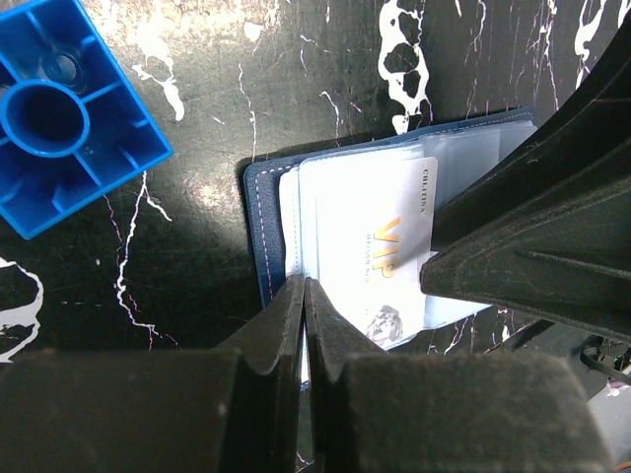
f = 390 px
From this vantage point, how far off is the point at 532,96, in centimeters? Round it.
About 20 centimeters.
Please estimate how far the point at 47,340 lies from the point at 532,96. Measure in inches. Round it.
About 9 inches.
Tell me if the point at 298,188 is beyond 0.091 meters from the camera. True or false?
True.
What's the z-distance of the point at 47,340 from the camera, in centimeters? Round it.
About 12 centimeters.
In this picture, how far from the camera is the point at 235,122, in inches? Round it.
About 5 inches.
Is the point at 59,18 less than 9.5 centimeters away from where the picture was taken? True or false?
True.
